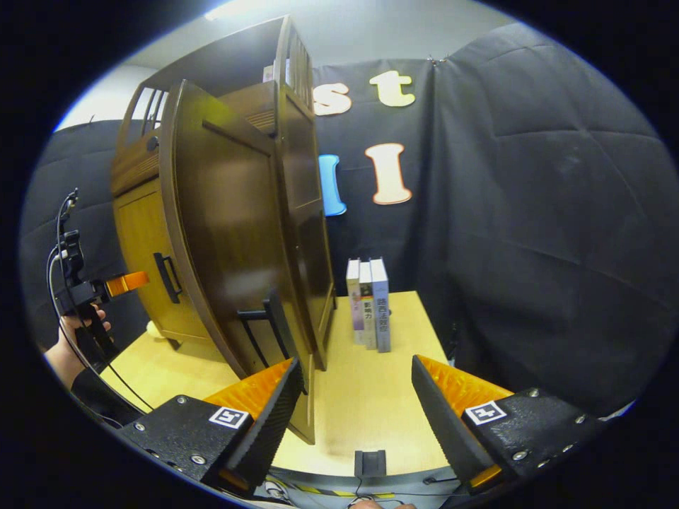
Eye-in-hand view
**Question:** Distance of the point at (263,121) relative to the light tabletop at pixel (367,396)?
**Answer:** 65.7 cm

**Question:** Between the point at (325,252) and the point at (360,342), how far is it?
**Answer:** 31.9 cm

**Question:** the light tabletop at pixel (367,396) further than 82 cm from cam
**Answer:** no

**Question:** From this vantage point, how far off is the point at (474,220)?
**Answer:** 69.4 cm

**Question:** Compute the norm of the vector from the point at (407,295) to the point at (372,276).
**Answer:** 38.2 cm

**Question:** Give the depth of the point at (407,295) relative to the camera.
**Answer:** 80.7 cm

